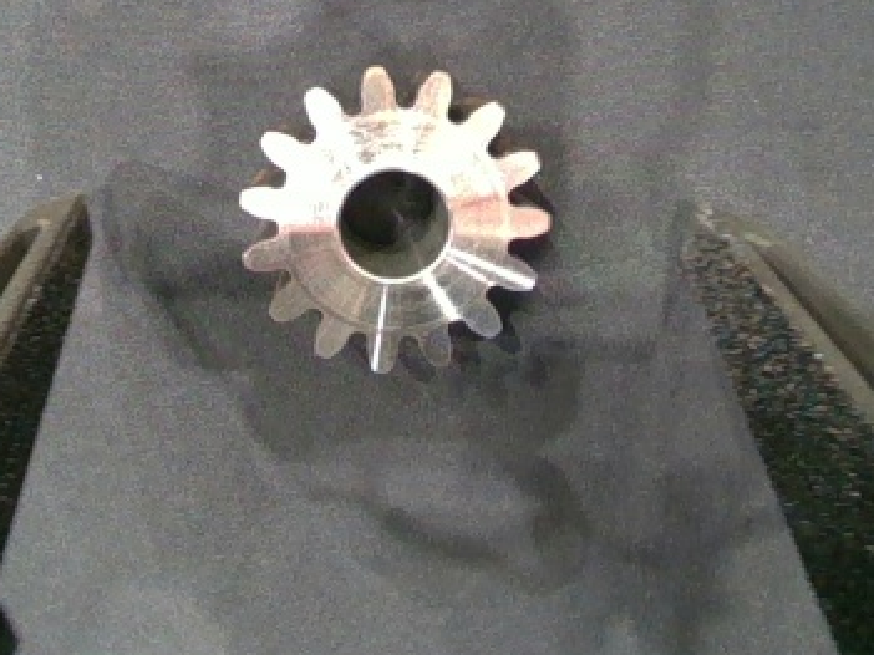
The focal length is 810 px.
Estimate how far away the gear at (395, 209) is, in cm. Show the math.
Actual size ≈ 3.8 cm
Endpoints: (362, 331), (432, 76)
Size in pixels = √((432 − 362)² + (331 − 76)²) = 264 px
Distance from the camera = focal length × actual size ÷ size in pixels = 810 × 3.8 ÷ 264 = 11.7 cm
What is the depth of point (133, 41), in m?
0.13
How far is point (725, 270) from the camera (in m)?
0.11
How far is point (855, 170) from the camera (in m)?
0.13
